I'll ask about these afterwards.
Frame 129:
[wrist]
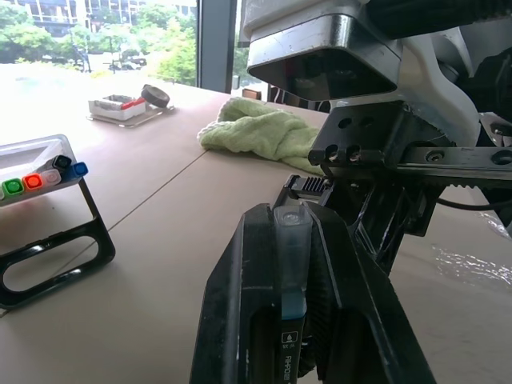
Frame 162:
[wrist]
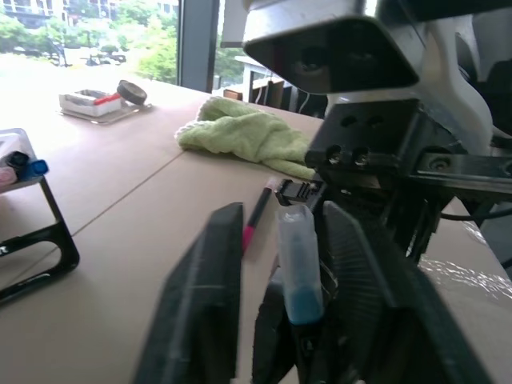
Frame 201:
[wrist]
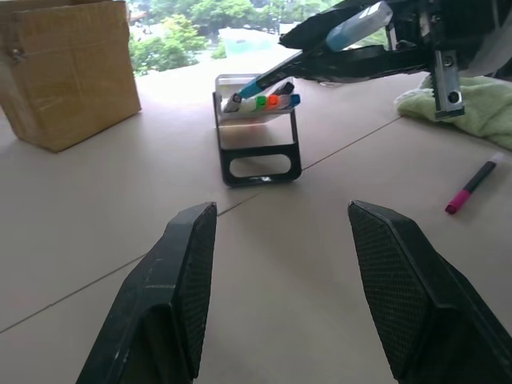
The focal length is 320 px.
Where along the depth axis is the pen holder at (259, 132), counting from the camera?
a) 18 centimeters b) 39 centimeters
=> b
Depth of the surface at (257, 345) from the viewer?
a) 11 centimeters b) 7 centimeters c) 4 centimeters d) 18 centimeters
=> d
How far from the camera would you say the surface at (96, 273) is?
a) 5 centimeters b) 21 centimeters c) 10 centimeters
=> b
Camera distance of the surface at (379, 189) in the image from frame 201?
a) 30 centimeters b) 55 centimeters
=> a
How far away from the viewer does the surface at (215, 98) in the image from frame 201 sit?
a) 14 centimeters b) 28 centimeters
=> b
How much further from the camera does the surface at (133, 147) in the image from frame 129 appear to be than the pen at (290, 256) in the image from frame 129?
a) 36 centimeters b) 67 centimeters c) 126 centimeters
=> a
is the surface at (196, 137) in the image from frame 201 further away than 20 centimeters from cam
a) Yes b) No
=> a
